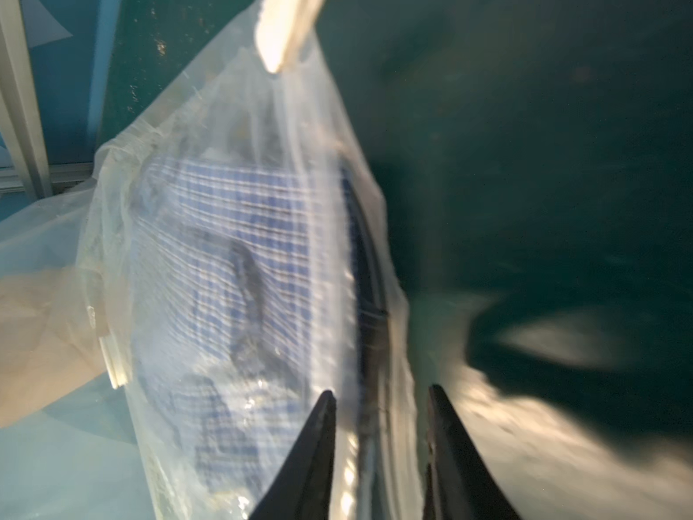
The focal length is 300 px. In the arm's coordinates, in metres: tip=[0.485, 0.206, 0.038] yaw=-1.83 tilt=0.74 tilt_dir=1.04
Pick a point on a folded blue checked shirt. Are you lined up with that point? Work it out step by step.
Folded blue checked shirt: pixel (241, 220)
Going straight down, the gripper lands at: (422, 381)
Gap right in the picture ≈ -0.066 m
Gap up in the picture ≈ 0.052 m
Picture right, in the arm's axes = (cos(yaw), sin(yaw)) = (cos(-1.83), sin(-1.83)) = (-0.256, -0.967)
Picture up, in the arm's axes = (-sin(yaw), cos(yaw)) = (0.967, -0.256)
Move = gap right × picture right + gap up × picture up = -0.066 × (-0.256, -0.967) + 0.052 × (0.967, -0.256) = (0.067, 0.051) m
New position = tip + move = (0.485, 0.206) + (0.067, 0.051) = (0.552, 0.257) m
Length of the move = √(0.067² + 0.051²) = 0.084 m
Lined up (within 0.02 m)? 0.084 ≥ 0.02, so no
